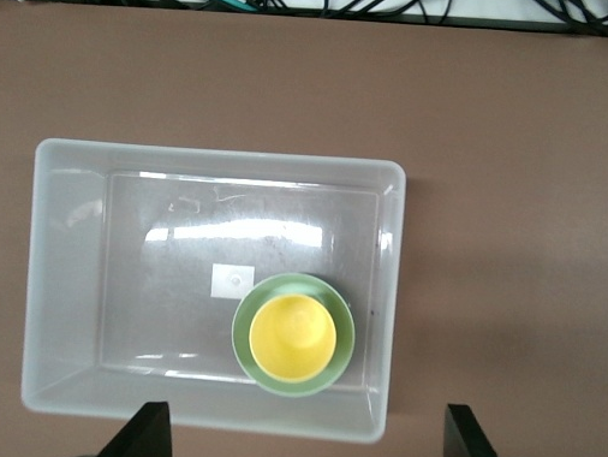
What's the 3D distance the cup at (x=291, y=332) to point (x=230, y=450)? (in cm) A rough figure will do. Answer: Approx. 17 centimeters
Depth reading at the cup at (x=291, y=332)? (in cm) A rough figure will do. Answer: Approx. 43 centimeters
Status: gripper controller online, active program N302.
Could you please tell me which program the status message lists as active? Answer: The active program is N302.
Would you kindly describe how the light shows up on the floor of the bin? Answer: Bright, whitish reflections of overhead light are visible on the floor of the bin.
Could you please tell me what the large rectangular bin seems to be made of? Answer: Translucent plastic
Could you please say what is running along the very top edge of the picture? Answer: Those appear to be several cables, mostly black.
Looking at this photo, what's the depth of point (x=150, y=142)? (in cm) A rough figure will do. Answer: Approx. 52 centimeters
How far do you reckon point (x=150, y=142) is from point (x=377, y=13)? (in cm) A rough figure will do. Answer: Approx. 28 centimeters
